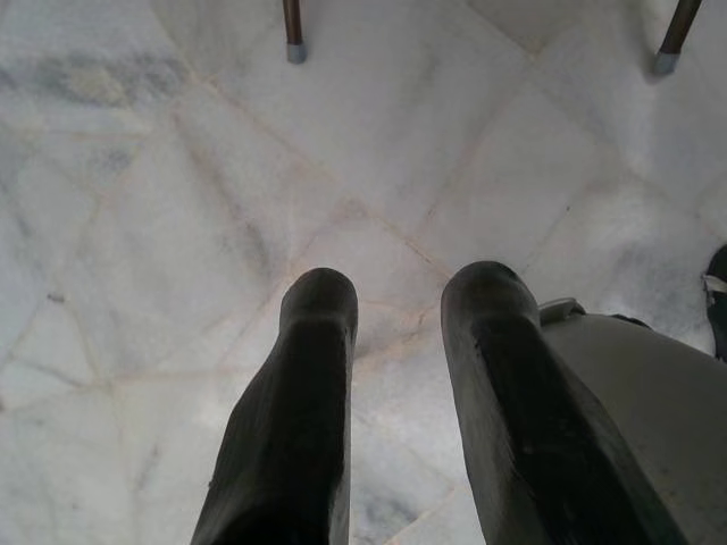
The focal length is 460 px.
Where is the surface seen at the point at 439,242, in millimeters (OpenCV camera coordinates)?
(95, -40, 608)

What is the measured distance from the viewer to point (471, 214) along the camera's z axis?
0.597 m

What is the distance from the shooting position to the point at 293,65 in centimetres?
62.1

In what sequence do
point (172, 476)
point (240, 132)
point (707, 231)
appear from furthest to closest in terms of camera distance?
point (172, 476) > point (240, 132) > point (707, 231)

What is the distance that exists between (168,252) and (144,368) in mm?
184

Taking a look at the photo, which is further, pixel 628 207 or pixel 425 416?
pixel 425 416

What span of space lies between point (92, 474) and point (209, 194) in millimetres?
498

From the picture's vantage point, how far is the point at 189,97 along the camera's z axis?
2.147 ft

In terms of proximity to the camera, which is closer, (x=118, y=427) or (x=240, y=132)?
(x=240, y=132)

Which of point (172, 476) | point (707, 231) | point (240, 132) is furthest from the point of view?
point (172, 476)

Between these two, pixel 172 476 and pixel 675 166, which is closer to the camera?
pixel 675 166

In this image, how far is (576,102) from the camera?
1.853ft

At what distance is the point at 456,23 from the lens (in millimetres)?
582

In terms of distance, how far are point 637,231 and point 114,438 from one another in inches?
31.96

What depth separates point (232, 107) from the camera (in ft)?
2.108

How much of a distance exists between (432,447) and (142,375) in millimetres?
446

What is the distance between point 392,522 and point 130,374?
0.450 metres

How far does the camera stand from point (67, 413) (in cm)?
74.9

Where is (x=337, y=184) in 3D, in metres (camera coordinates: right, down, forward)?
(-0.037, -0.119, 0.624)

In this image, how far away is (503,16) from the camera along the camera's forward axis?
57.2 centimetres

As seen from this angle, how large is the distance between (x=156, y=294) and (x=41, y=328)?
0.216 metres

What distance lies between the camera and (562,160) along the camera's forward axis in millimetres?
573

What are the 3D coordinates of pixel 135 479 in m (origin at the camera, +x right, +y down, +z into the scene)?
(-0.365, 0.327, 0.741)
